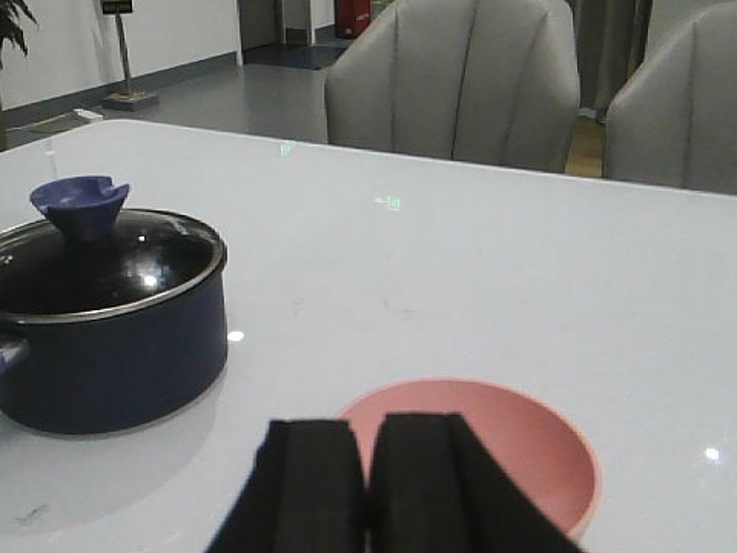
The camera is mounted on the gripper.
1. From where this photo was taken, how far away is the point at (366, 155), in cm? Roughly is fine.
roughly 102 cm
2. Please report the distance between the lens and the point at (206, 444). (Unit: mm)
roughly 467 mm
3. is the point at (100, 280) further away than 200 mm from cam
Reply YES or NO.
YES
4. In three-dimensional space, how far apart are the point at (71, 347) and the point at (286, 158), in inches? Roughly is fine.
roughly 24 in
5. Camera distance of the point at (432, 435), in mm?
roughly 113 mm
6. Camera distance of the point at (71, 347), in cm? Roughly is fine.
roughly 44 cm
